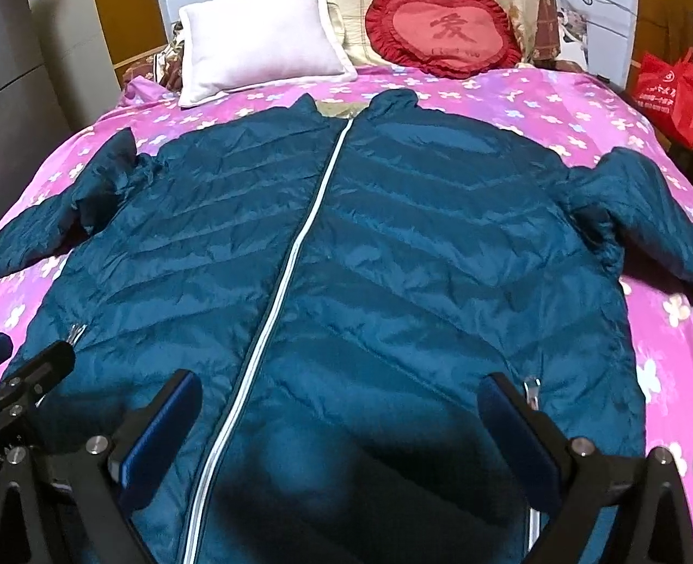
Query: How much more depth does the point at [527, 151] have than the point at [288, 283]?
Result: 9.4 cm
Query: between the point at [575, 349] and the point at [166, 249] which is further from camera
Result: the point at [166, 249]
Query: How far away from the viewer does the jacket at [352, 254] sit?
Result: 25.2 cm
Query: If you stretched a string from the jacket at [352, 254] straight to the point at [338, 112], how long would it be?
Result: 31.4 cm
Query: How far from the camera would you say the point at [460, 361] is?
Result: 18.6 cm
